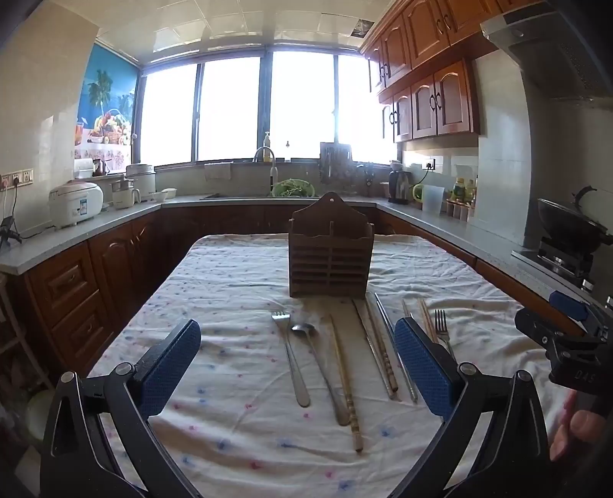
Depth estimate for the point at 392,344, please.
approximately 29.4 cm

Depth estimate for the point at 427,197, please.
approximately 110.9 cm

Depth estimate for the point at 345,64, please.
approximately 173.7 cm

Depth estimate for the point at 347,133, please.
approximately 197.1 cm

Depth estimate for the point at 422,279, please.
approximately 49.1 cm

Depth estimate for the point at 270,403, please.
approximately 20.6 cm

